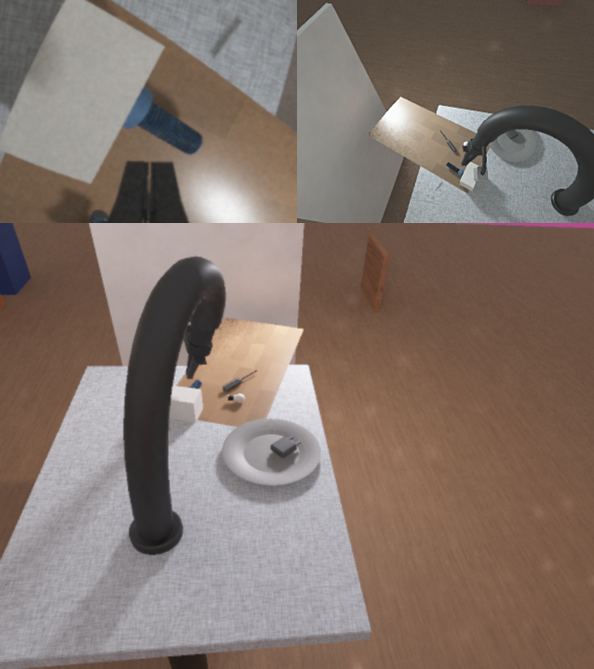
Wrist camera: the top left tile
camera range to the point at (268,116): 9.9 in.
camera range to the point at (69,152): 5.1 in.
camera range to the bolt at (163,124): 7.1 in.
camera range to the block at (78,90): 4.8 in.
camera range to the point at (141,105): 6.4 in.
